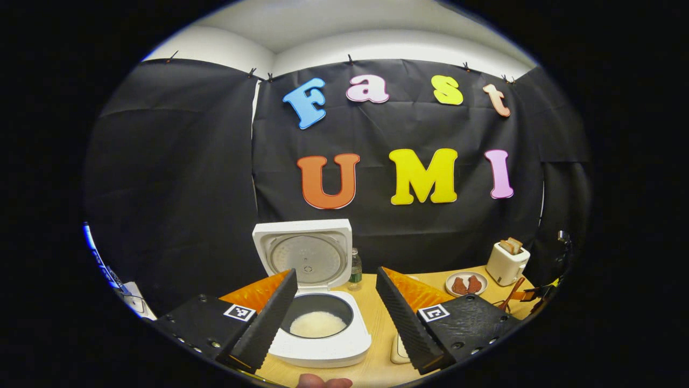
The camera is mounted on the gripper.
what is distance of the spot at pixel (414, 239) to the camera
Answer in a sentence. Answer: In camera coordinates, the spot at pixel (414, 239) has a depth of 79.1 cm.
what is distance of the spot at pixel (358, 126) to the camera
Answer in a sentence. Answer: In camera coordinates, the spot at pixel (358, 126) has a depth of 82.0 cm.
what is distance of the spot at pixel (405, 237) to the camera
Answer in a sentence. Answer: In camera coordinates, the spot at pixel (405, 237) has a depth of 80.4 cm.
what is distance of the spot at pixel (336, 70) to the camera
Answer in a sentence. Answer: In camera coordinates, the spot at pixel (336, 70) has a depth of 79.1 cm.
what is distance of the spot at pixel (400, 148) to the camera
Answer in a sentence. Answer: In camera coordinates, the spot at pixel (400, 148) has a depth of 77.5 cm.
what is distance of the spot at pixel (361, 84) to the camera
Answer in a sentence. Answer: In camera coordinates, the spot at pixel (361, 84) has a depth of 78.4 cm.
